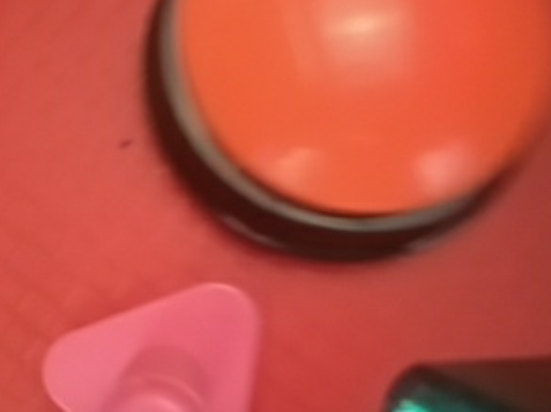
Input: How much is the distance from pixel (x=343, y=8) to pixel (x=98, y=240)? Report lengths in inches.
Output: 2.9 in
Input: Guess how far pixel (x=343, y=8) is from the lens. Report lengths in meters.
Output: 0.121 m
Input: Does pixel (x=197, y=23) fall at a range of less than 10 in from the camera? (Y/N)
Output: Y
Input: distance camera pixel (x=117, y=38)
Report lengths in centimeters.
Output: 15.2 cm
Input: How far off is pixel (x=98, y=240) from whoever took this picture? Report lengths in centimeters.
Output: 14.5 cm
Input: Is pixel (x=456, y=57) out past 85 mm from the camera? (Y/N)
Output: Y
